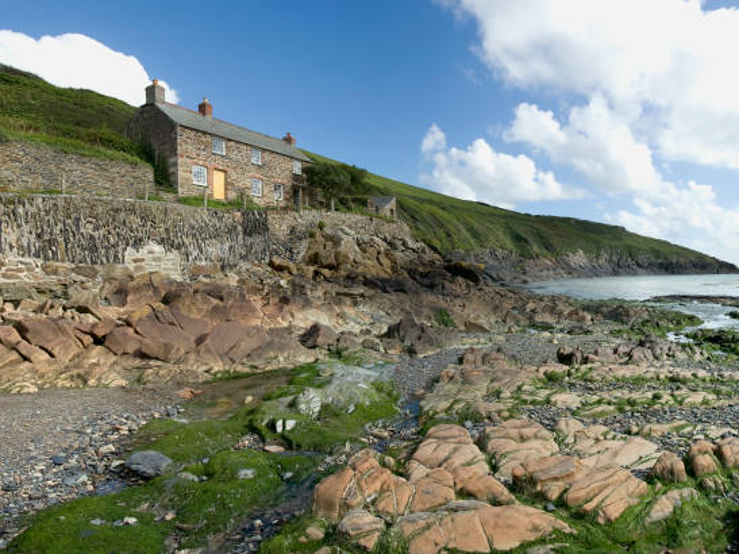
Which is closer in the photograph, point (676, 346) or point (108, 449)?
point (108, 449)

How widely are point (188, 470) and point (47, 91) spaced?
80.0 metres

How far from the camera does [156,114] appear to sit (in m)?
37.4

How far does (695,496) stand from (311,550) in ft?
20.4

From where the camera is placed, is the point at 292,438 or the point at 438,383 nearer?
the point at 292,438

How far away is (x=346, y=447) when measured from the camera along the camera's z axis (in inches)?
417

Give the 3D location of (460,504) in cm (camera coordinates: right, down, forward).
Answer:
(140, 351, 674)

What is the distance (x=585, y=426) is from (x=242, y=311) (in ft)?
51.9

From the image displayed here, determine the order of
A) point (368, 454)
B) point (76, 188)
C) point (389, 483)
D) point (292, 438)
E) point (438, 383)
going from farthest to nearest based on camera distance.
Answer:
point (76, 188), point (438, 383), point (292, 438), point (368, 454), point (389, 483)

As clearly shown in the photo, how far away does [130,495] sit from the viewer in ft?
27.1

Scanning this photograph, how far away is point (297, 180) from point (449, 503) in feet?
141

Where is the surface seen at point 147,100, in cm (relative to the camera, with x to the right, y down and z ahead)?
(-1928, -1536, 3882)

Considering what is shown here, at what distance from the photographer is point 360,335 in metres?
23.6

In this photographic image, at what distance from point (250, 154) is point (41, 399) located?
104 ft

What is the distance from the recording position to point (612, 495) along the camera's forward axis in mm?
6944

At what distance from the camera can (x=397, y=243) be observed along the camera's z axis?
164 feet

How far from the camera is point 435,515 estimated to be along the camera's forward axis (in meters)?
6.49

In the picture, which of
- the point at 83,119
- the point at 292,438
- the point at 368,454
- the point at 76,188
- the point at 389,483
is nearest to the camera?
the point at 389,483

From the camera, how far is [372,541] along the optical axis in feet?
20.2

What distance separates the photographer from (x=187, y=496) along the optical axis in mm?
8273

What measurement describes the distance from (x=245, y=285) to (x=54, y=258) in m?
9.42

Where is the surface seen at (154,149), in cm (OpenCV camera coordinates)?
(-1809, -1077, 3757)

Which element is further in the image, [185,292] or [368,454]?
[185,292]
